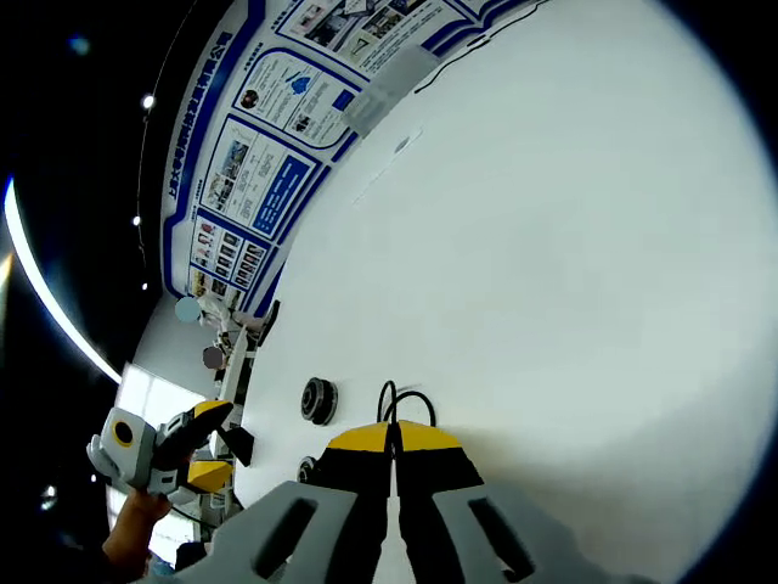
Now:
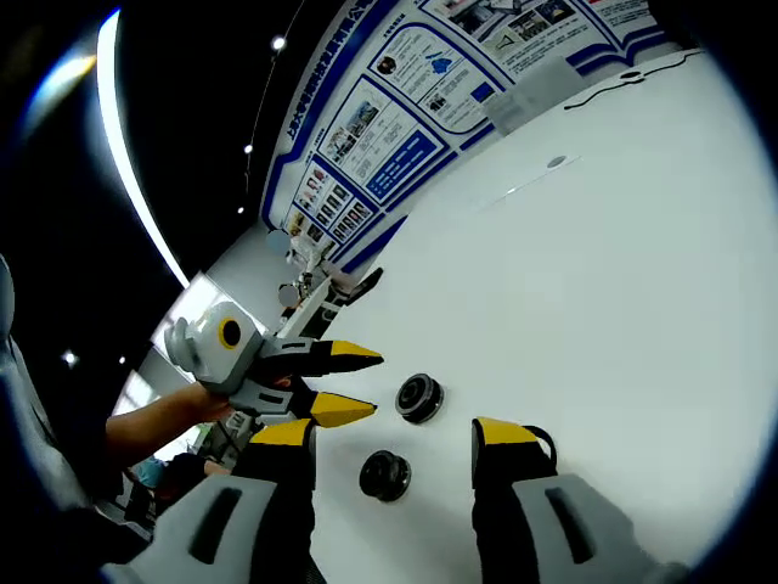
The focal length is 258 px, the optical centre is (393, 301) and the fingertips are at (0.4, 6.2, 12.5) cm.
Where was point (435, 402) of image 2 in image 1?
[331, 399]
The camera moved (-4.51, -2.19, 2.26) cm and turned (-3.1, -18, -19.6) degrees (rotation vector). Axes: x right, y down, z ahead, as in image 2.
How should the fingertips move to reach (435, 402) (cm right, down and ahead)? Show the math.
In image 1: (331, 399)
Lens distortion: too large to triangulate
Depth ≈ 19.7 cm
Right of the camera ≈ 3.4 cm
Down from the camera ≈ 8.3 cm
From the fingertips = (right, down, depth) - fingertips = (3.4, 8.3, 19.7) - (0.4, 6.2, 12.5) = (3.0, 2.1, 7.2) cm
If I closed now, would that point be between the fingertips? no
